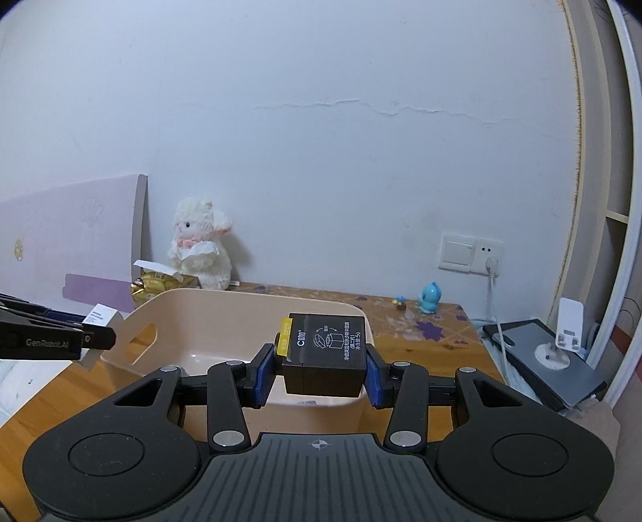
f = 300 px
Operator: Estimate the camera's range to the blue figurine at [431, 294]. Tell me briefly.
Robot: 24.9 inches, roughly.
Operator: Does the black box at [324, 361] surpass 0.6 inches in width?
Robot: yes
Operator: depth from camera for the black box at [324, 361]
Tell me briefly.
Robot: Around 4.7 inches.
